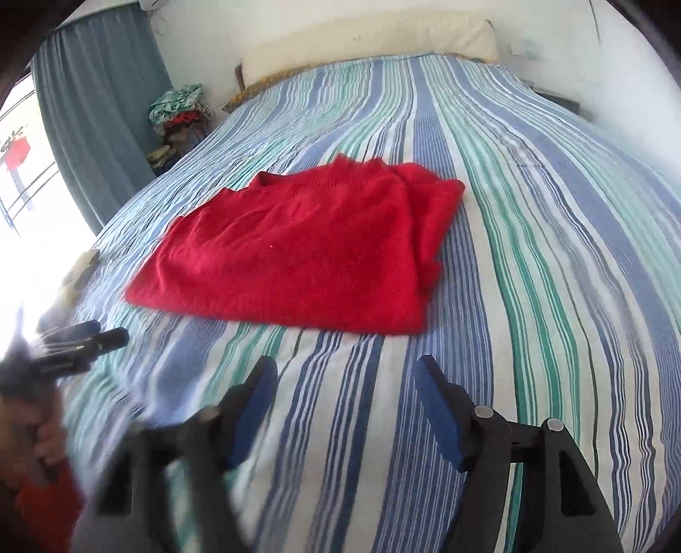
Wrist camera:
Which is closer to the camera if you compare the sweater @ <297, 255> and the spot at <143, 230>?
the sweater @ <297, 255>
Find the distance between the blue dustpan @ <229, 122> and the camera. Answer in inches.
I don't see a blue dustpan.
